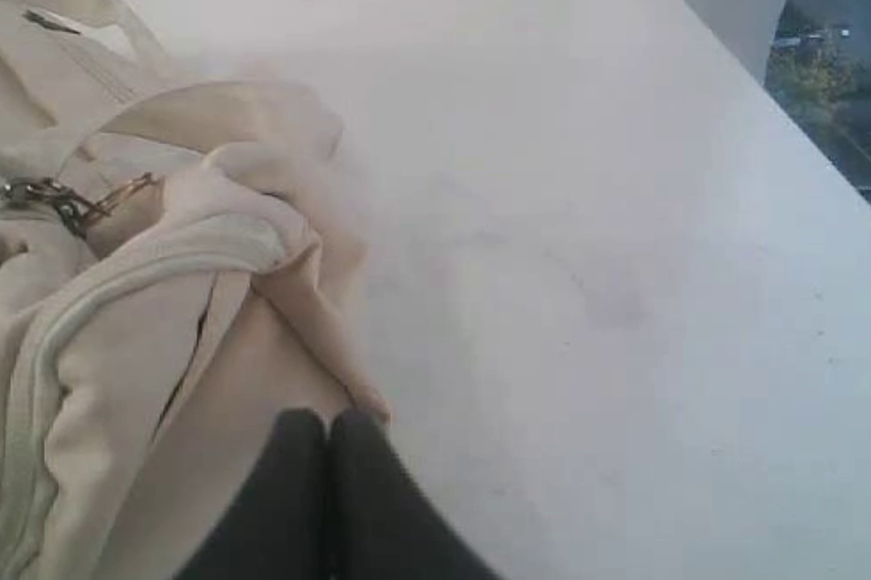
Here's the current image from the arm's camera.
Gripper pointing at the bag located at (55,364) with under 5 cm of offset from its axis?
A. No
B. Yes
A.
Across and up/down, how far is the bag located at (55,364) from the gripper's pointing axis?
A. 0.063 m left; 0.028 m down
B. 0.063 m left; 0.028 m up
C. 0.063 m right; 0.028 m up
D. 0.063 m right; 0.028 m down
A.
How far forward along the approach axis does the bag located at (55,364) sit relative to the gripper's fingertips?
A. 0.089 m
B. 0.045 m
A.
